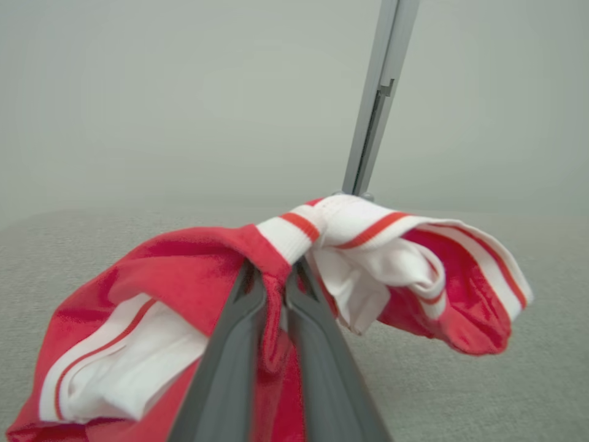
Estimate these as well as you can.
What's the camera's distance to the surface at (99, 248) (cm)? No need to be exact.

31

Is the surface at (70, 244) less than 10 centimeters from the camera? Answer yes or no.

no

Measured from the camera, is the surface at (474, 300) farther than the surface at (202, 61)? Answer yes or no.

no

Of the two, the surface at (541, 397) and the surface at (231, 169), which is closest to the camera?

surface at (541, 397)

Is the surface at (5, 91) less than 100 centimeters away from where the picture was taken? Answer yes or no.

yes

